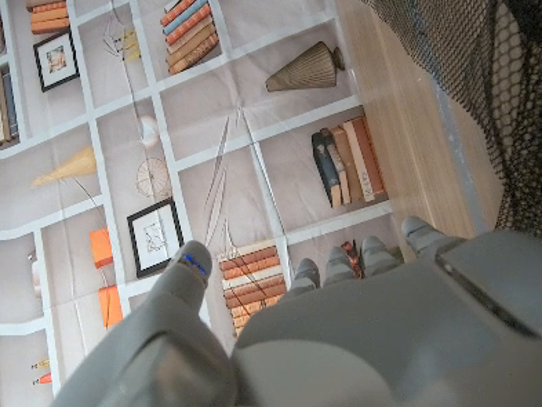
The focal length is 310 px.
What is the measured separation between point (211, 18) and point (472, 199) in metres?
0.525

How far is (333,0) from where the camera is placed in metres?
0.525

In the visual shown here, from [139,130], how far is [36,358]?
0.428m

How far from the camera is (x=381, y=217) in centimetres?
48.3

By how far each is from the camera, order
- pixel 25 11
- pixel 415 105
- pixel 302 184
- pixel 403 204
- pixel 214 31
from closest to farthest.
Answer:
pixel 415 105, pixel 403 204, pixel 302 184, pixel 214 31, pixel 25 11

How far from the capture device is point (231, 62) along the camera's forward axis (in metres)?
0.549

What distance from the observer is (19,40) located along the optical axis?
65.7 cm

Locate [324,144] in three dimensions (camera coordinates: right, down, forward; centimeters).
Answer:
(8.8, -8.9, 50.4)

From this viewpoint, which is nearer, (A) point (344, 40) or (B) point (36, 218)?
(A) point (344, 40)

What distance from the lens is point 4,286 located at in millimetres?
592

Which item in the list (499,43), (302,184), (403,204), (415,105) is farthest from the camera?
(302,184)

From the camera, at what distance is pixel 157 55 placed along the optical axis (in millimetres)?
581

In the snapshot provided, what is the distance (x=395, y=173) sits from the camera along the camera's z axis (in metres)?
0.416

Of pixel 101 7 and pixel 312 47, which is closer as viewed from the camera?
pixel 312 47

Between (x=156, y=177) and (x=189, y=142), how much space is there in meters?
0.083

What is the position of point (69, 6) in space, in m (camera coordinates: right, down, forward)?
(-0.422, -0.379, 0.638)

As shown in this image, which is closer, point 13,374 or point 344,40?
point 344,40

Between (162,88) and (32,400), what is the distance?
57.1 centimetres

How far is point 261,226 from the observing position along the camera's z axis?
1.665 ft

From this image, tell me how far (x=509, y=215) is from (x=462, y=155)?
0.067 m

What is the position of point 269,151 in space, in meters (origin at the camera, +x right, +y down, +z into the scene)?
(-0.003, -0.081, 0.519)

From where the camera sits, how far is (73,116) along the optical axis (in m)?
0.604

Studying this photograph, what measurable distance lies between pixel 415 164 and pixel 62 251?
611mm
